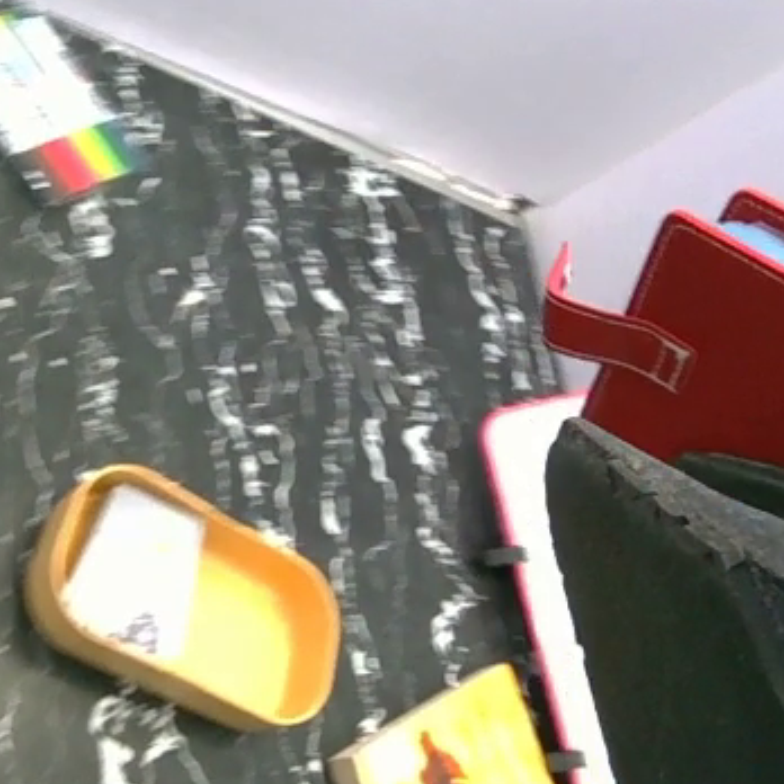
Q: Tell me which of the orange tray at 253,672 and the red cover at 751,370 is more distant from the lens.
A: In terms of distance to the camera, between the orange tray at 253,672 and the red cover at 751,370 the larger belongs to the orange tray.
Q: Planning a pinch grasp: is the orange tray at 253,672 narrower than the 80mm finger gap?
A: No.
